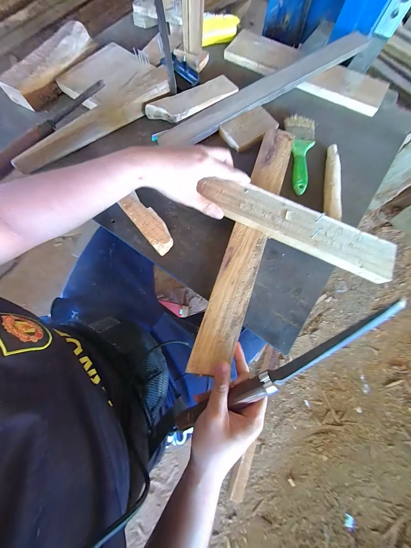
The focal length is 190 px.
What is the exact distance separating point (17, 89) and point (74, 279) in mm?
407

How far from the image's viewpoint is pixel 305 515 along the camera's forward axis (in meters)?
0.797

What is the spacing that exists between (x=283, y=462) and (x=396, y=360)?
0.738 meters

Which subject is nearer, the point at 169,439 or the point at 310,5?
the point at 169,439

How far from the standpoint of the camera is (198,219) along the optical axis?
370 millimetres

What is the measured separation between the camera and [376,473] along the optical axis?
0.834 m

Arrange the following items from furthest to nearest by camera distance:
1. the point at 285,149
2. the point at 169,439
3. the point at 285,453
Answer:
the point at 285,453 > the point at 169,439 > the point at 285,149

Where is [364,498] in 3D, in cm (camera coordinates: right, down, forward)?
(66.8, 94.4, 81.2)

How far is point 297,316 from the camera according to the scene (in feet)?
1.044

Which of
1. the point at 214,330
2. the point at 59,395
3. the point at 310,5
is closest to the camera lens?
the point at 59,395

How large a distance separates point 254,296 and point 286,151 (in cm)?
28.5

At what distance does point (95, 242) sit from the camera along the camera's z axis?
54.0 centimetres

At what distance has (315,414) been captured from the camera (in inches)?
35.53

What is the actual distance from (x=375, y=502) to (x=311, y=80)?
152.9cm

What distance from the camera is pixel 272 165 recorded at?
1.201 ft

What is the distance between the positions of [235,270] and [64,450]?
0.913ft

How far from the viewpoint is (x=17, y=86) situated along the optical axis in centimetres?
39.7

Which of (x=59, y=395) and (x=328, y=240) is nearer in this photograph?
(x=59, y=395)

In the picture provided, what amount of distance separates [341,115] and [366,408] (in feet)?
3.913

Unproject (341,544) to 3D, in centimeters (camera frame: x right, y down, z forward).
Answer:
(54.5, 108.5, 77.5)

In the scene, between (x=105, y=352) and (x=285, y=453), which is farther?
(x=285, y=453)

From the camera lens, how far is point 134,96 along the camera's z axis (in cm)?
39.8

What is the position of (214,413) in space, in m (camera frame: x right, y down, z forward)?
(0.011, 0.170, 0.235)
